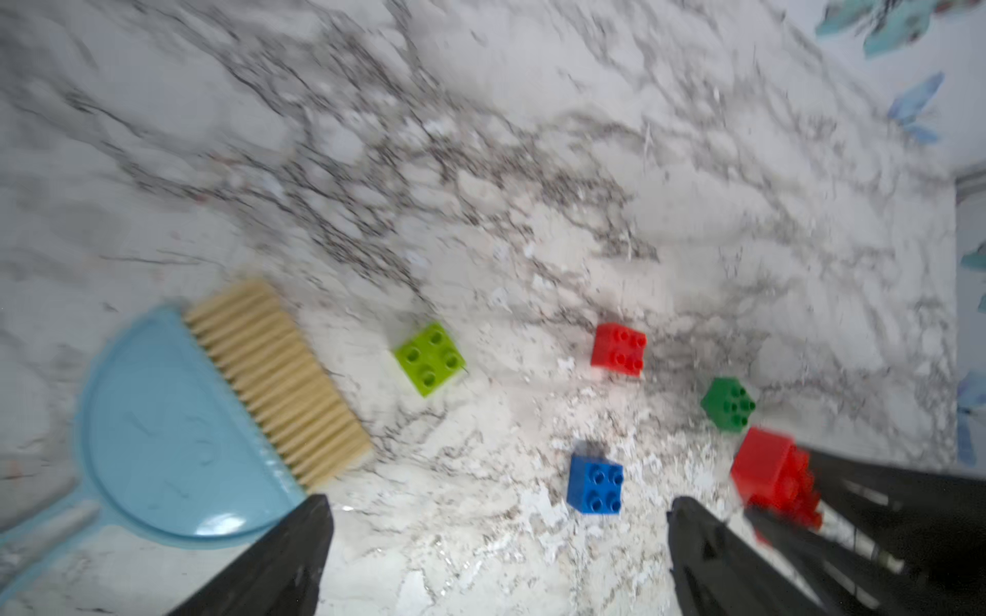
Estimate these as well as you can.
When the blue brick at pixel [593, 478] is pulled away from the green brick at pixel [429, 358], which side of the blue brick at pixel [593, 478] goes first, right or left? right
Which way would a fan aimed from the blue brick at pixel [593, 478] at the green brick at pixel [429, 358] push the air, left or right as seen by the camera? left
